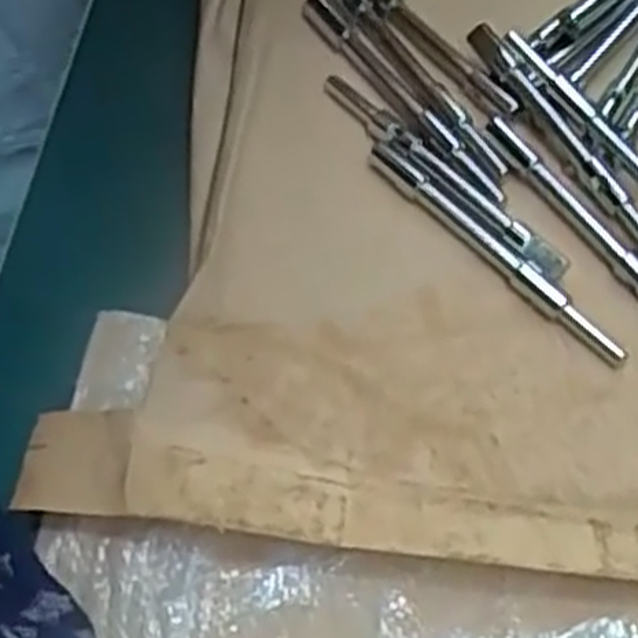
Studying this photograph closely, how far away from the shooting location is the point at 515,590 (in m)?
0.299

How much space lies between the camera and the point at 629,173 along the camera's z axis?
37.5 cm

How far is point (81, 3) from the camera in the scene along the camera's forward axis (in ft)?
1.454

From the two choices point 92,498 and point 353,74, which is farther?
point 353,74

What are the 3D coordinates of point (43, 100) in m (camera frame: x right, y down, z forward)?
(-0.121, -0.095, 0.464)

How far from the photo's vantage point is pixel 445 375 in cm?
33.2

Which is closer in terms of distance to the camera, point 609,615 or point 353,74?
point 609,615

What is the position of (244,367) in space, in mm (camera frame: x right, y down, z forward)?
(-22, 14, 310)

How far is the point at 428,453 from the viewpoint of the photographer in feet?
1.020

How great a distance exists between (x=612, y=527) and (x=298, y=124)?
0.183 metres

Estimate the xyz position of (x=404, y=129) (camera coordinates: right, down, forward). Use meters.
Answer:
(0.030, -0.068, 0.379)

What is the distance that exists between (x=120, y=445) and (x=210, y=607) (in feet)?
0.173

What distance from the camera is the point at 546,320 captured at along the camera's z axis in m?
0.348

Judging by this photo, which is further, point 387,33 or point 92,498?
point 387,33

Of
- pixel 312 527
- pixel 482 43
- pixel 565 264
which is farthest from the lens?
pixel 482 43

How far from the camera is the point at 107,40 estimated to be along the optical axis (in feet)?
1.462

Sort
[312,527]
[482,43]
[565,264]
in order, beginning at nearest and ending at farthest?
[312,527], [565,264], [482,43]

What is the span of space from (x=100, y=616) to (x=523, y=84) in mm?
230

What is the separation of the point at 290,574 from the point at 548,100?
0.193 metres

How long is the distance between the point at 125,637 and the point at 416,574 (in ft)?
0.276

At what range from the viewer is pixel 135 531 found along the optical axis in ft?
1.009

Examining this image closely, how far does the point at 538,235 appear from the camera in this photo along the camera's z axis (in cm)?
35.9
